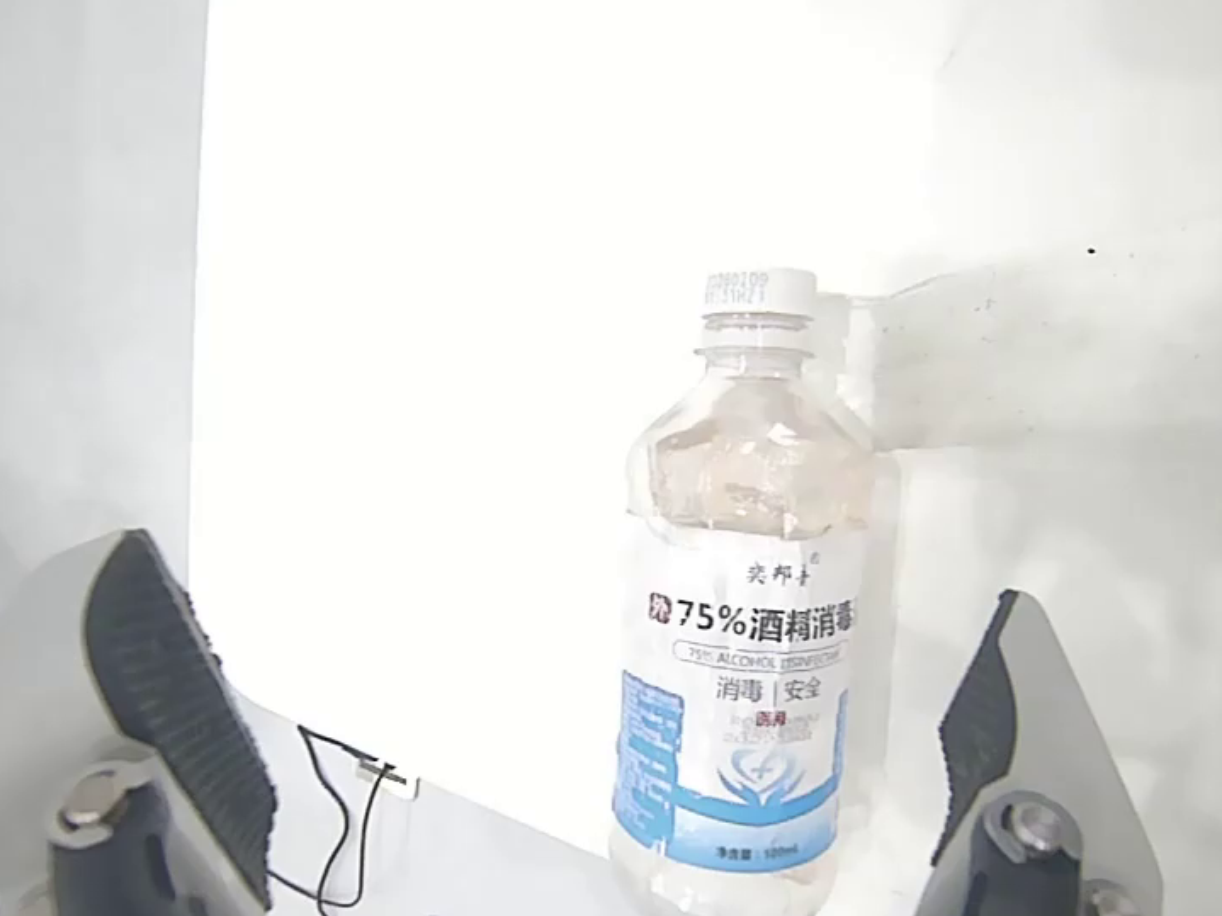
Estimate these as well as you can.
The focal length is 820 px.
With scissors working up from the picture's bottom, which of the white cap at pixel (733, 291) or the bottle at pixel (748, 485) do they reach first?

The bottle.

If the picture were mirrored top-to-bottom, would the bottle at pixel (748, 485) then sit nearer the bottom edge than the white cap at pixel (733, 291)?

No.

